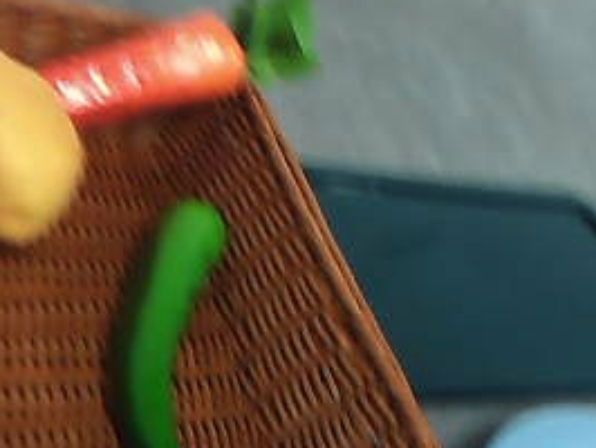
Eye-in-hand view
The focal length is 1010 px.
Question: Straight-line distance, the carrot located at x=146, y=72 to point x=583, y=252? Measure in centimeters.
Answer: 31.5 cm

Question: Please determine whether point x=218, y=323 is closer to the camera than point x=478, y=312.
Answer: yes

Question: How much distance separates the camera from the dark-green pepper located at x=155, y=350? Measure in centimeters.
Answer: 38.2 cm

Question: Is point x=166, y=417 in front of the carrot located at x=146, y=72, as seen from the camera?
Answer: yes

